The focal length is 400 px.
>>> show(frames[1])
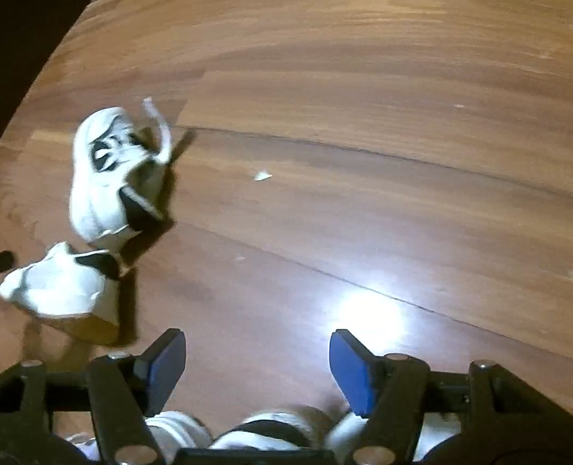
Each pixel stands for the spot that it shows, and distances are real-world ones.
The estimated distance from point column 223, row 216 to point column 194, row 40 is 10.7 inches.
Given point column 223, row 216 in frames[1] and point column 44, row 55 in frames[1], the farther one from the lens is point column 44, row 55 in frames[1].
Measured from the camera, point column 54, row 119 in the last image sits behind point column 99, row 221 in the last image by 10.7 inches.
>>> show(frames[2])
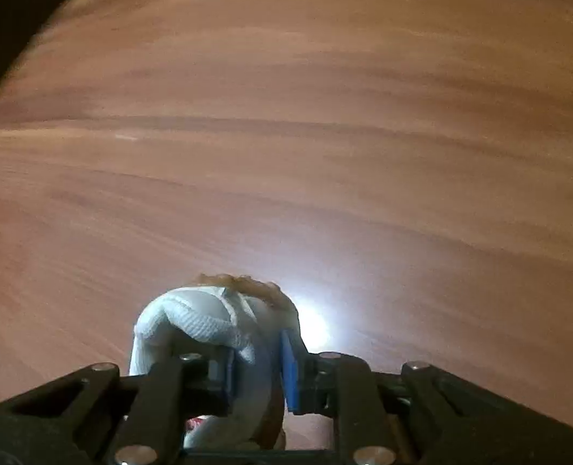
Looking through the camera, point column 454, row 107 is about 14.4 inches away.
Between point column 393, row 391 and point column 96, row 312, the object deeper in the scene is point column 96, row 312.
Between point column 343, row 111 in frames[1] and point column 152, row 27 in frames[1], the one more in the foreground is point column 343, row 111 in frames[1].
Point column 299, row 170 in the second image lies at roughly 15.6 inches from the camera.
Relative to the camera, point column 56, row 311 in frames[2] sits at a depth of 17.2 inches.
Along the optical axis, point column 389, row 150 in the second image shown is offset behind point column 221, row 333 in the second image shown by 10.3 inches.
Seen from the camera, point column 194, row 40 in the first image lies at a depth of 17.9 inches.
